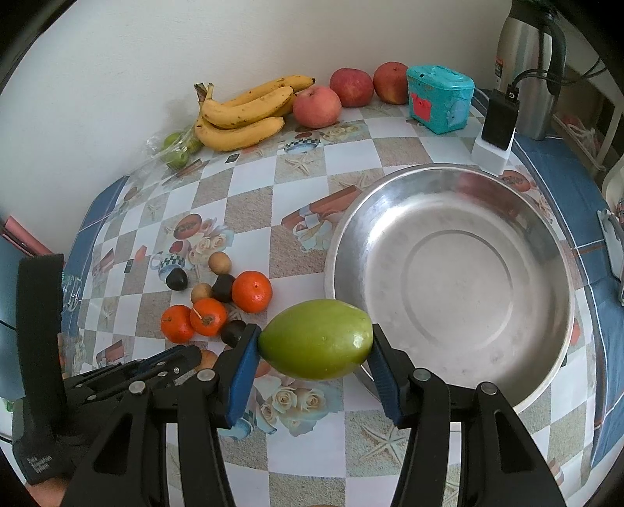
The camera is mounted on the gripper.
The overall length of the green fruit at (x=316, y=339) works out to 52 millimeters.
